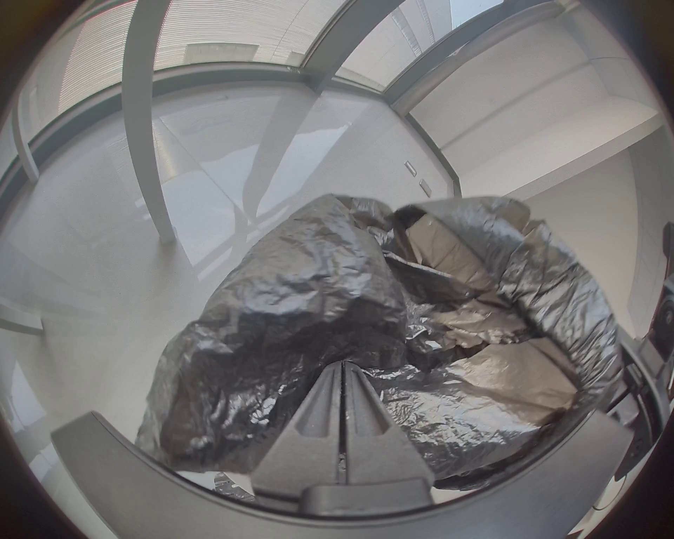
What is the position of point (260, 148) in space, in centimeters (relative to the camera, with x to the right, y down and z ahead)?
(-21.0, -33.4, 41.7)

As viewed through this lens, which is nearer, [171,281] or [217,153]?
[171,281]

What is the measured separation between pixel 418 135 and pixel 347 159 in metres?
1.836

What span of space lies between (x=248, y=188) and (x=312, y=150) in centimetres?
29.6

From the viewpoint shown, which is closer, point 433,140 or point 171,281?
point 171,281

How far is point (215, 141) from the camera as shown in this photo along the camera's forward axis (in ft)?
1.122

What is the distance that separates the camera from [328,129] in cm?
64.0

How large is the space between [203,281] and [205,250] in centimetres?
5.7

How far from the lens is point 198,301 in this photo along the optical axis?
25.4 cm

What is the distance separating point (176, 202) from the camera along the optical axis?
0.869 feet

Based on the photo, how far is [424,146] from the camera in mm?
1659

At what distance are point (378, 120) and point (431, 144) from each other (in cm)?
122.7

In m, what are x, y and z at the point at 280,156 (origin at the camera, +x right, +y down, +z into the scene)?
(-0.160, -0.322, 0.450)

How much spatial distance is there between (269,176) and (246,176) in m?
0.061

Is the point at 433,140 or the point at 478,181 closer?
the point at 478,181

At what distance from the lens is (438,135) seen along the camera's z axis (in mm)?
1697

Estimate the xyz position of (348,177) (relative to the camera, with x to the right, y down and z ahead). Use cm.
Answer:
(3.9, -33.0, 59.8)

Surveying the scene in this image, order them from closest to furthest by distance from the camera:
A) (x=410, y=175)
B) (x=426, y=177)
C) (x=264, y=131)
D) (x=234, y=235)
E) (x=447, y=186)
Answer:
(x=234, y=235), (x=264, y=131), (x=410, y=175), (x=426, y=177), (x=447, y=186)

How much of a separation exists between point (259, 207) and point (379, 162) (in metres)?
0.679

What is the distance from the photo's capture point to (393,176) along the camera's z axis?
0.831 m

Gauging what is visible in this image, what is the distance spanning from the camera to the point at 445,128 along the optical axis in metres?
1.594

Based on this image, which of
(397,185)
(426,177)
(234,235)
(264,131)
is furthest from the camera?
(426,177)

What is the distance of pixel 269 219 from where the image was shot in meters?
0.377
